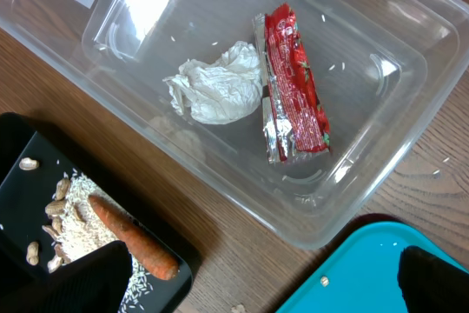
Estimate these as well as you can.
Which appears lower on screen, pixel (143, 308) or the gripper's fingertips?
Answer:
pixel (143, 308)
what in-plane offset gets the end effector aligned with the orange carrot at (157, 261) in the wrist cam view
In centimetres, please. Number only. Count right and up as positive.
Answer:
[-11.0, -15.1]
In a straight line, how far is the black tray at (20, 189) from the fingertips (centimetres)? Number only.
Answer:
37.7
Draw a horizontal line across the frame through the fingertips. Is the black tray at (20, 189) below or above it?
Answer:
above
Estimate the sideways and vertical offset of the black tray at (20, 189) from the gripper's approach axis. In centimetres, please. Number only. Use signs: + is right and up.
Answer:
[-29.3, -11.0]
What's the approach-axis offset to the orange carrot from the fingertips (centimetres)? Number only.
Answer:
14.1
